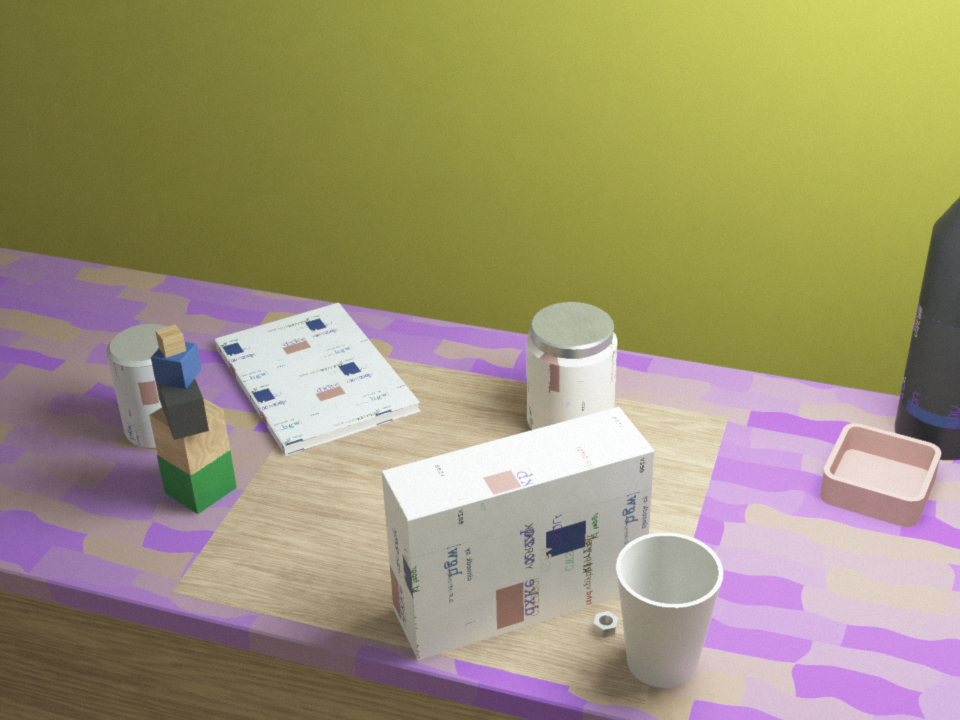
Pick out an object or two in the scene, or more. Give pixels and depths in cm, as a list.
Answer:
- block (183, 409): 121.6 cm
- box (514, 529): 109.3 cm

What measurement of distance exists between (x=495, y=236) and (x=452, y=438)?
1.504 ft

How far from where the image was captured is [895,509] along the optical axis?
4.096 ft

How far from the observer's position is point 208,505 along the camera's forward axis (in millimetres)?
1300

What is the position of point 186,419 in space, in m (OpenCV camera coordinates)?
(-0.267, 0.054, 1.223)

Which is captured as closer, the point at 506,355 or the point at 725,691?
the point at 725,691

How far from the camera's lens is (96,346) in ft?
5.03

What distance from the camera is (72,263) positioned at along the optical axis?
1.69 meters

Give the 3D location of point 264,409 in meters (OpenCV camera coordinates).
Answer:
(-0.226, 0.052, 1.407)

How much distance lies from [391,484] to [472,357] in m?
0.44

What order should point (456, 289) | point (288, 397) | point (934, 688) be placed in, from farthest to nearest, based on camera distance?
point (456, 289) > point (288, 397) > point (934, 688)

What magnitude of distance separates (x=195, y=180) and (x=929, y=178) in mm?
972

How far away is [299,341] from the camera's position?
1508 mm

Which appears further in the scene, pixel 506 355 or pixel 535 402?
pixel 506 355

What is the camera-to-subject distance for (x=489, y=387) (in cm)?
145.0

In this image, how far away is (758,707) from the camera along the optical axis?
108.6 centimetres

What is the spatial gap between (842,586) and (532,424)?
350mm

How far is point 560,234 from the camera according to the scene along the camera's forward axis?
1731 millimetres
